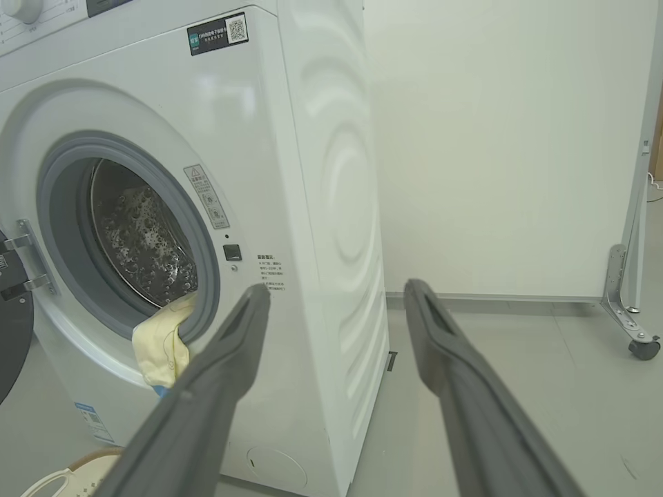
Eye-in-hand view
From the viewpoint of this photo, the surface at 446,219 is 99 centimeters away.
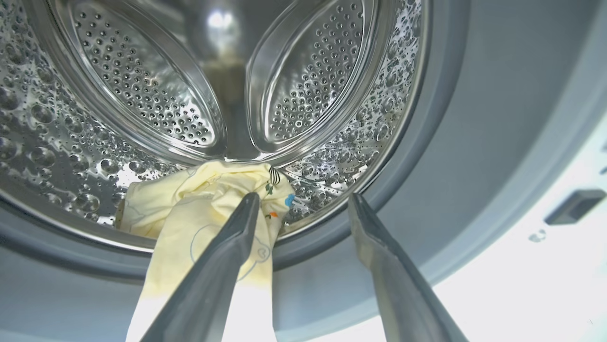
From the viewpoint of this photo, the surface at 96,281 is 17 centimeters away.
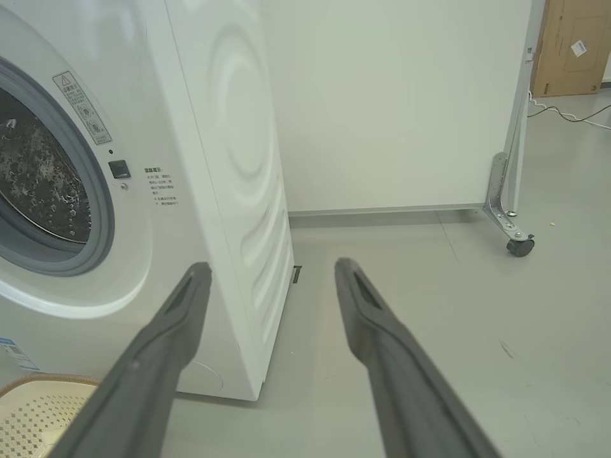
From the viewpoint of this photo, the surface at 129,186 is 37 centimeters away.
